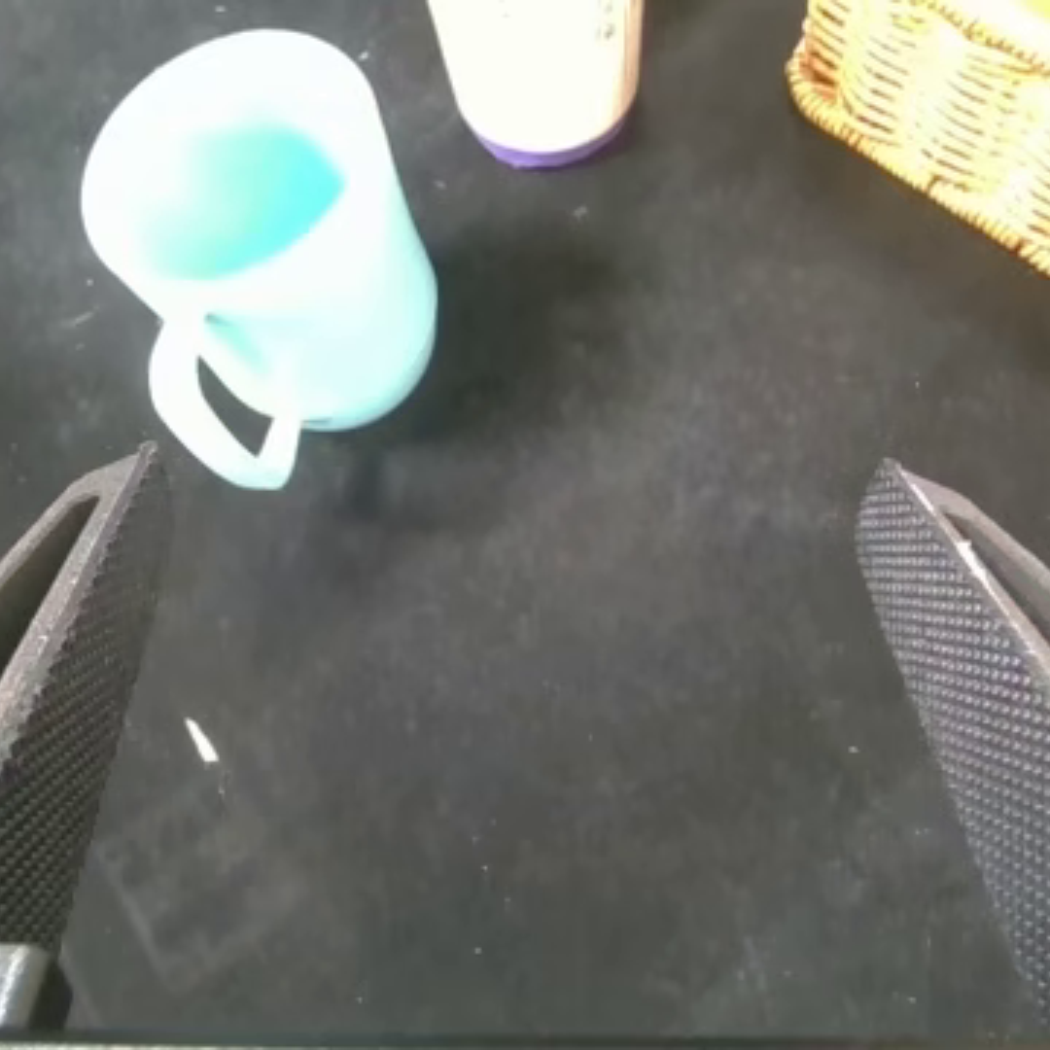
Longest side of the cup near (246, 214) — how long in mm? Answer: About 107mm.
